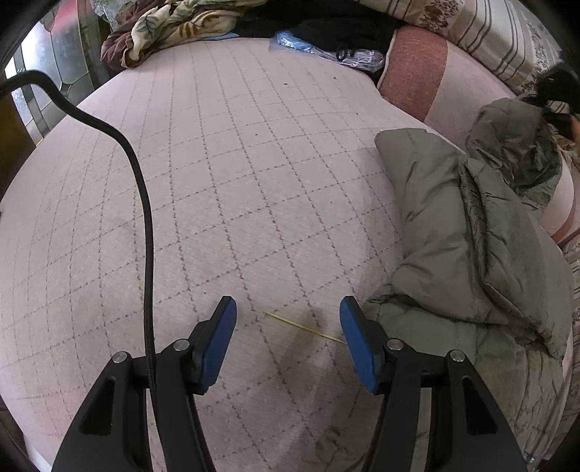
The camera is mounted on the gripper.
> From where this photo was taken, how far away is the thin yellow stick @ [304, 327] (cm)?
13.2 centimeters.
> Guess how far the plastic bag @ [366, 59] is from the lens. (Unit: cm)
32.8 centimeters.
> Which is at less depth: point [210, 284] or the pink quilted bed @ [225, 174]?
Point [210, 284].
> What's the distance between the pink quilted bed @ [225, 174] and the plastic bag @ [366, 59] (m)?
0.420 meters.
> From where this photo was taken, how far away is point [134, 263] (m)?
0.128 meters.
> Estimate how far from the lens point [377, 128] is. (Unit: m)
0.258 meters.
